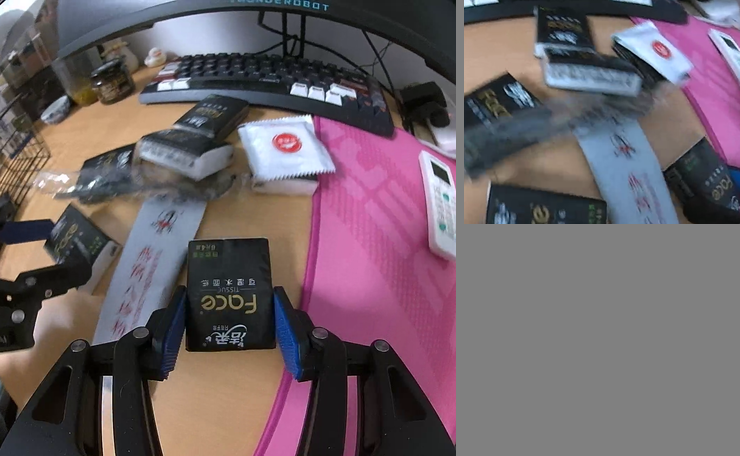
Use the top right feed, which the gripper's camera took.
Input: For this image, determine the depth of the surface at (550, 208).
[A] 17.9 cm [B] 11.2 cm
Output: B
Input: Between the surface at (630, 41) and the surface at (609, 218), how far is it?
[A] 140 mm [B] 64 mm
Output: A
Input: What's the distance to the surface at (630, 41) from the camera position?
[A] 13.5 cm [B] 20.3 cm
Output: B
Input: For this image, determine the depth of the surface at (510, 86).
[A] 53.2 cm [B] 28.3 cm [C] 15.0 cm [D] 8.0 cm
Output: C
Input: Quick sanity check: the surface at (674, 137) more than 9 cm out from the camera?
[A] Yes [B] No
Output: A
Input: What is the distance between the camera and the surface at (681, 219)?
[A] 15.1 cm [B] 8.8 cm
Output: A
